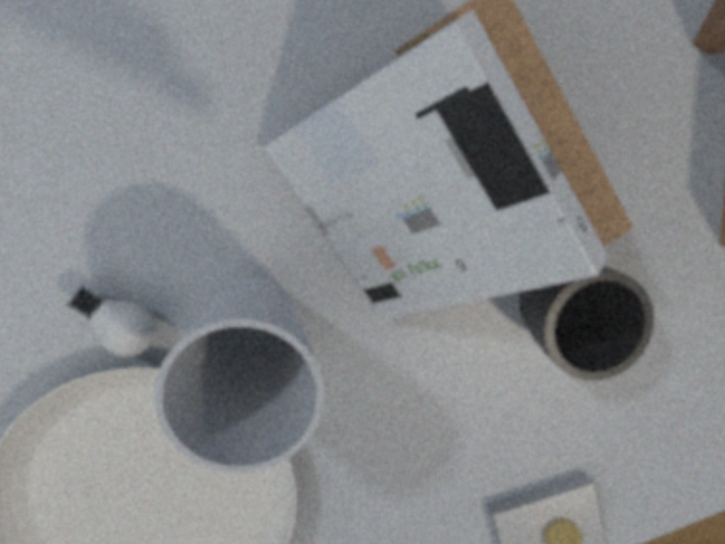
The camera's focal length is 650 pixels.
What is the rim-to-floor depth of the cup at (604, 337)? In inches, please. 2.0in
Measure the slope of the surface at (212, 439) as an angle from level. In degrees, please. 85 deg
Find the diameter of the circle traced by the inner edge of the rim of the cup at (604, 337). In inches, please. 2.0in
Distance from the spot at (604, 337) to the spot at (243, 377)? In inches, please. 7.9in
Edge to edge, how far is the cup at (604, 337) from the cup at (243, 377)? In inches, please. 4.7in
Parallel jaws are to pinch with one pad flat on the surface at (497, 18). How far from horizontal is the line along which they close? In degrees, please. 90 deg
